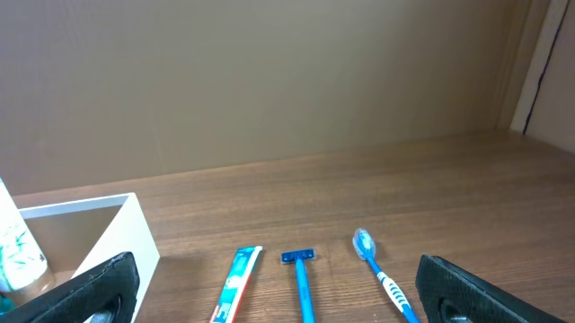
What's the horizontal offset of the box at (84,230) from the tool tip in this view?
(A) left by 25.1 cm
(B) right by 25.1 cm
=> A
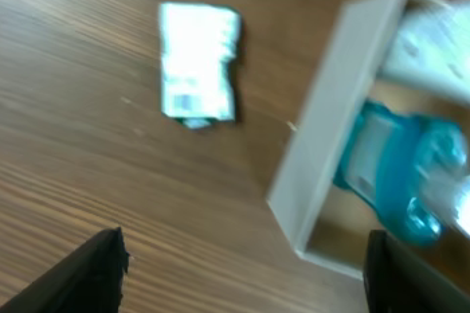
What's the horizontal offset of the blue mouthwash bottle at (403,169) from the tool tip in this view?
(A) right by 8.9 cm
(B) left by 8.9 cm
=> A
